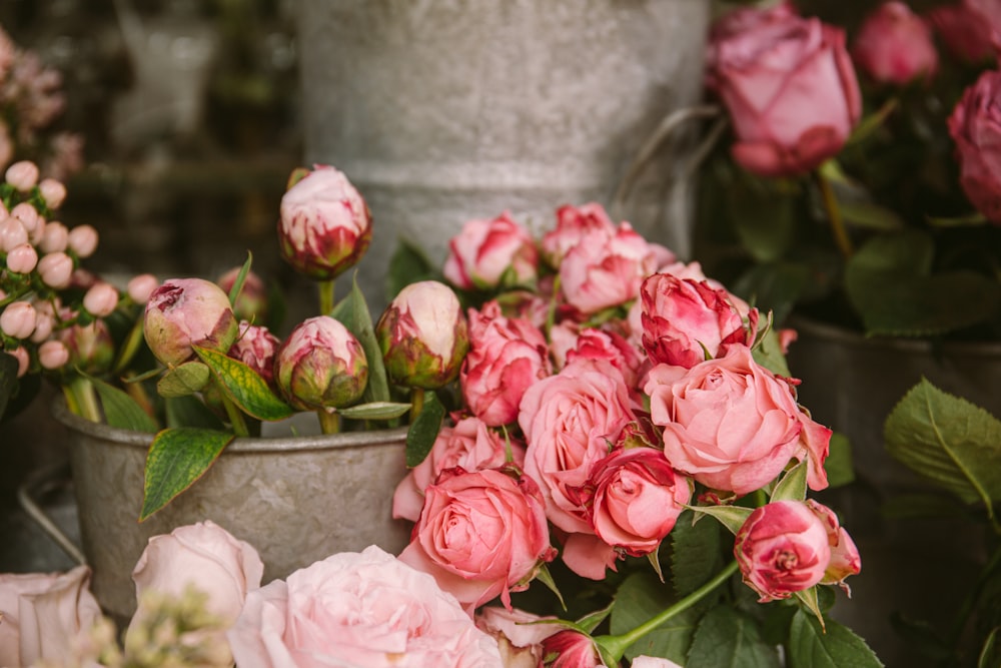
Input: Any idea how wide the salmon pink rose at (481,535) is?
Output: 60 millimetres.
Input: Of the pink rose bloom at (731,422) and the metal container handle at (40,515), which lies nearer to the camera?
Output: The pink rose bloom.
Input: Hey, how wide's the crimson-tipped bud at (323,224)?
Output: 42 millimetres.
Input: What's the span of the pink rose bloom at (731,422) along its longest direction?
Output: 80 millimetres.
